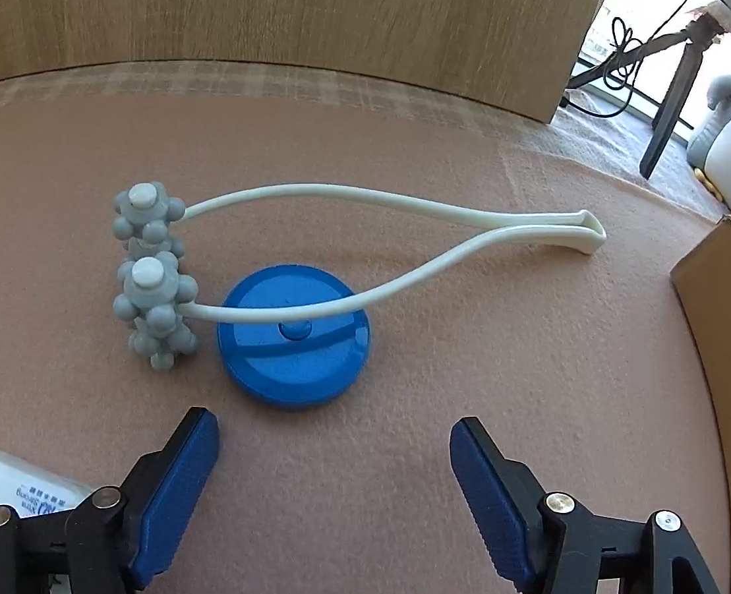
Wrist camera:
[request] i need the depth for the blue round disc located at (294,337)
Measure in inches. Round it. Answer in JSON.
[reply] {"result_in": 5}
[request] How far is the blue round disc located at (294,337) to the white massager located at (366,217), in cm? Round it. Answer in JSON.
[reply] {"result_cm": 8}
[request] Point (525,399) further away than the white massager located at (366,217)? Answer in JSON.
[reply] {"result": false}
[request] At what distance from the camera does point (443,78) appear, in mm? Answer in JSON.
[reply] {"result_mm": 260}
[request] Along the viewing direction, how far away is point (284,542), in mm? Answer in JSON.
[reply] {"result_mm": 103}
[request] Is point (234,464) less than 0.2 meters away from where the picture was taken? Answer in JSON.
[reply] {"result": true}
